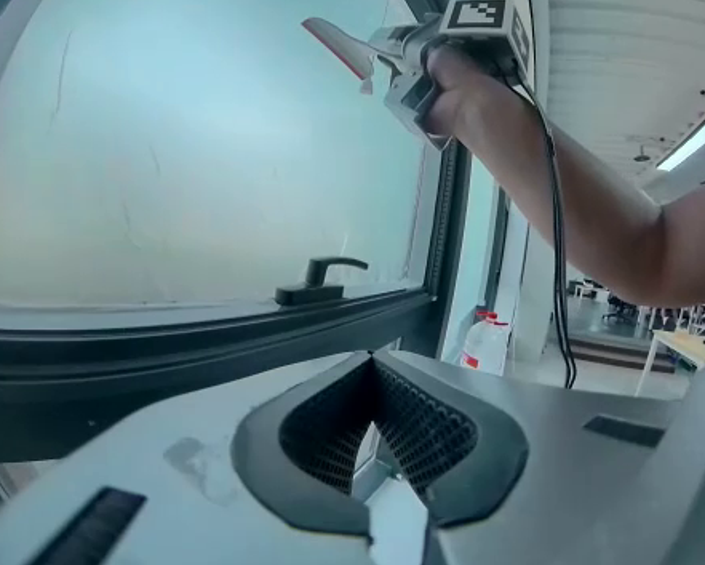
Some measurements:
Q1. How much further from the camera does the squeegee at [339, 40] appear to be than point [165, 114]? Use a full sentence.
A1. The squeegee at [339, 40] is farther from the camera than point [165, 114] by 7.5 centimetres.

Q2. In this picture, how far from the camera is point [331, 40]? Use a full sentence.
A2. The range from the camera to point [331, 40] is 24.0 centimetres.

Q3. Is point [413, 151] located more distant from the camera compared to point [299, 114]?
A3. yep

